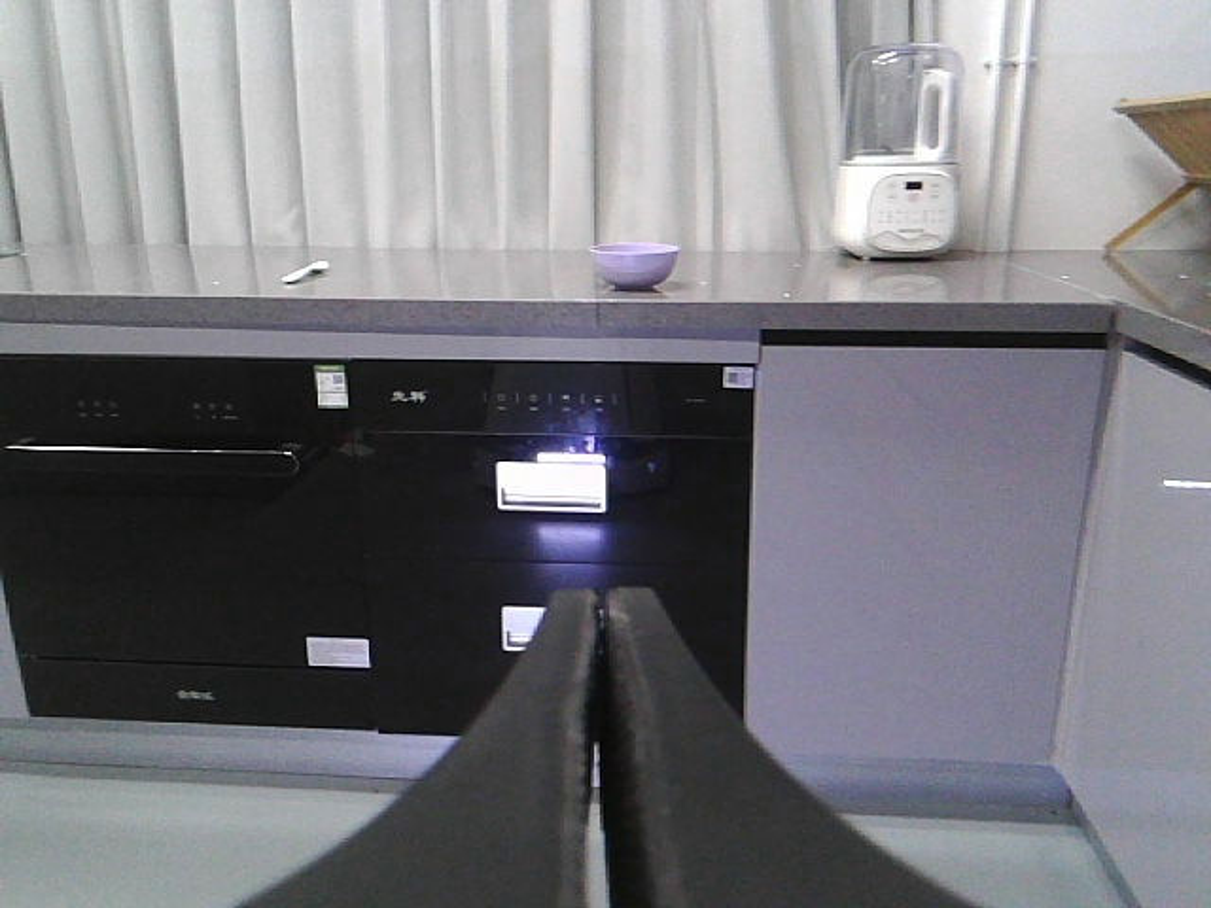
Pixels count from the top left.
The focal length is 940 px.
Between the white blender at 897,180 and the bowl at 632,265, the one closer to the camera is the bowl.
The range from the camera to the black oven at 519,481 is 139.3cm.
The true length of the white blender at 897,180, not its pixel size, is 36.3cm.
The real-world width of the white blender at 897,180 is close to 19.6cm.
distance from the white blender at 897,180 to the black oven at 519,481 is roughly 84.0cm
